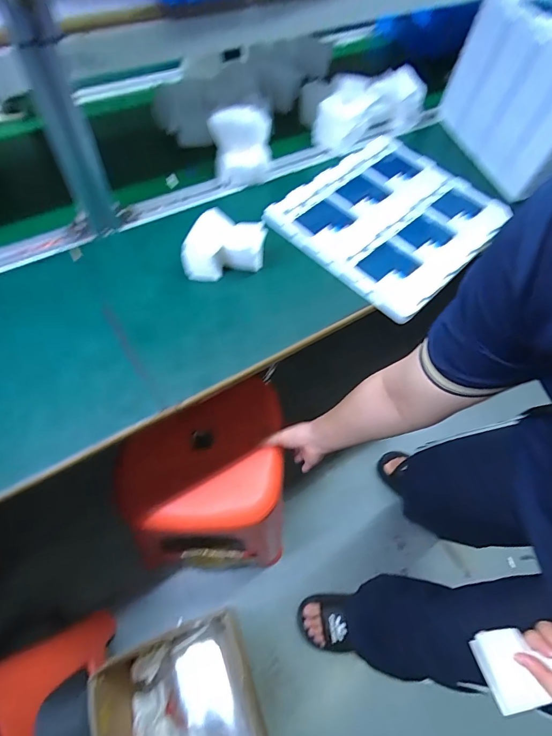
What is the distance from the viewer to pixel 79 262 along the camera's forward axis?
53.9 cm

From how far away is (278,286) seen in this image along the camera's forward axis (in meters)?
0.562

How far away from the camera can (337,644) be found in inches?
35.29

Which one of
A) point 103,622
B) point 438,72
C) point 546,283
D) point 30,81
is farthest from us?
point 438,72

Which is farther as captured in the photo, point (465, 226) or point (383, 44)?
point (383, 44)

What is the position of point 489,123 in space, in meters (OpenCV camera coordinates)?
(0.380, -0.436, 0.688)

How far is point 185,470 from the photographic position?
784mm

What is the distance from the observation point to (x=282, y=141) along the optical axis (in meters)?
0.699

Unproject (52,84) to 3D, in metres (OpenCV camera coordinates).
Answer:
(-0.248, -0.315, 0.428)

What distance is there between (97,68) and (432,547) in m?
1.214

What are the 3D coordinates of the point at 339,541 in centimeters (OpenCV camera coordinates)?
(17.3, 47.1, 104.8)

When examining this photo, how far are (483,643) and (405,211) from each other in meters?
0.594

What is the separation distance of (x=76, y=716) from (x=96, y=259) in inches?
36.32

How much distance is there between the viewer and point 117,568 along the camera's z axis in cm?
104.2

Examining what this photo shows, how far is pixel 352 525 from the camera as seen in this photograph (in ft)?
3.512

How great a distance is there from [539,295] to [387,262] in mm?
365

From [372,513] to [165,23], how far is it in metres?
1.103

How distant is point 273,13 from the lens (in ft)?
1.643

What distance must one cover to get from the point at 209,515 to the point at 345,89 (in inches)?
30.07

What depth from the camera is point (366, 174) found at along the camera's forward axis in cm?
67.8

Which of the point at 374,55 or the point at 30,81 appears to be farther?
the point at 374,55

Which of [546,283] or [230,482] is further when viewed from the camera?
[230,482]

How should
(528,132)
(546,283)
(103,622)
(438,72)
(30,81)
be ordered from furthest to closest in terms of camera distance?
(438,72) → (103,622) → (528,132) → (30,81) → (546,283)
